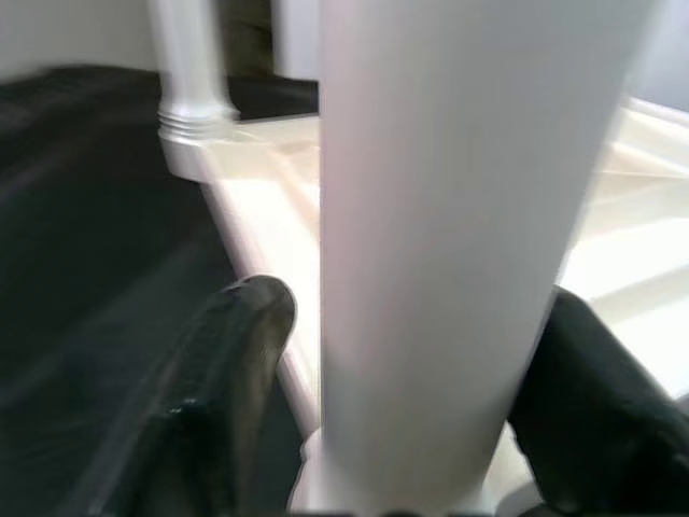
Operator: Which is more close to camera, the spot at pixel (337,238) or the spot at pixel (85,363)?
Robot: the spot at pixel (337,238)
Operator: please estimate depth for the spot at pixel (208,339)
[mm] A rough figure will do.
Robot: approximately 66 mm
Operator: In this picture, how far from the camera is the spot at pixel (248,312) (mm)? A rough figure will do.
Robot: approximately 74 mm
Operator: Tell me how far into the scene the spot at pixel (474,403) sits, measured from the camera. [mm] A rough figure will do.
Robot: approximately 68 mm
Operator: How far away from the viewer does the spot at pixel (468,419) sit (mm)? A rough figure will do.
Robot: approximately 70 mm
Operator: Find the real distance, not the image one, between the spot at pixel (85,363) and the spot at pixel (337,238). [mm] A rough figure will do.
Robot: approximately 157 mm
